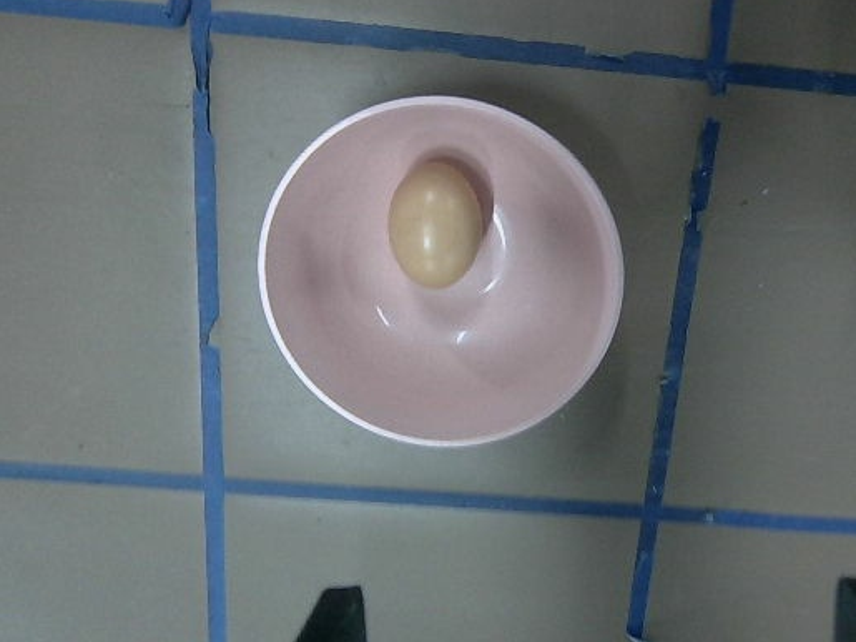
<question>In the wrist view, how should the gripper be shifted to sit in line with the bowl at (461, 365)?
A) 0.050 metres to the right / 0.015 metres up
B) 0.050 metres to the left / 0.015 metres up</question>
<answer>B</answer>
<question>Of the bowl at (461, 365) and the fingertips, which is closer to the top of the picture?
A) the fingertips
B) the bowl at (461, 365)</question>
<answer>B</answer>
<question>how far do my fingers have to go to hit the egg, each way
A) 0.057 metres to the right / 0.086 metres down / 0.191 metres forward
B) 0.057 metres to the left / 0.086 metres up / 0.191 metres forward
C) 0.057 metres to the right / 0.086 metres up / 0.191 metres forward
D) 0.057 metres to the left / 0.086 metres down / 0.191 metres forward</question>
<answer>B</answer>
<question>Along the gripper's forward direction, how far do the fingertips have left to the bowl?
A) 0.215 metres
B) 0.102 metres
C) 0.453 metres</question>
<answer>A</answer>
